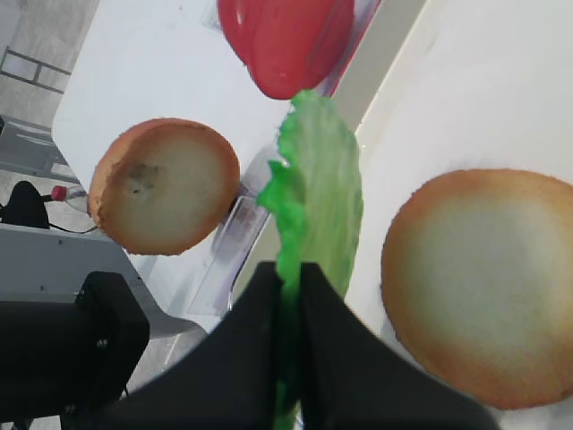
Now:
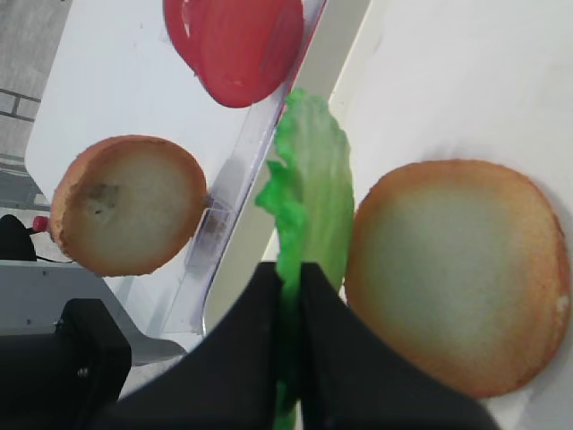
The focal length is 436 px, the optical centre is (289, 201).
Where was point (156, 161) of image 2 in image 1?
[195, 146]
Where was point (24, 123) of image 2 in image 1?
[43, 91]
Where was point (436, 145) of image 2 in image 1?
[483, 153]
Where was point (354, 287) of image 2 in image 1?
[392, 289]
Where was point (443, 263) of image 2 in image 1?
[485, 273]
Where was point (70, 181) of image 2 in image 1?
[112, 159]
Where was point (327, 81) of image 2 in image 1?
[373, 79]
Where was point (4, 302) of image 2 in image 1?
[19, 268]
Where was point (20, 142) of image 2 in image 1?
[38, 110]
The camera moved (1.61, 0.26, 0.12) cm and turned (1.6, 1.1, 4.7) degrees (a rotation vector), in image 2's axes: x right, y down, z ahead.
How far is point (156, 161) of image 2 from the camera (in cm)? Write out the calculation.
Match in image 1: (195, 146)
Lens distortion: small
Without the rotation = (195, 146) rotated by (-1.6, -1.1, -4.7) degrees = (183, 166)
Shift in x = 183 - 156 = 27 px
Pixels from centre = 183 - 289 = -106 px
Depth = (focal length · move right - pixels from centre · move ahead) / shift = (436 · 1.61 - (-106) · 0.12) / 27 = (701.96 - (-12.72)) / 27 = 714.68 / 27 = 26.5 cm
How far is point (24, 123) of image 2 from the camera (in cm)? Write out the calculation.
Match in image 1: (43, 91)
Lens distortion: small
Without the rotation = (43, 91) rotated by (-1.6, -1.1, -4.7) degrees = (26, 124)
Shift in x = 26 - 24 = 2 px, too small to triangulate
Estimated depth ≈ 283.1 cm
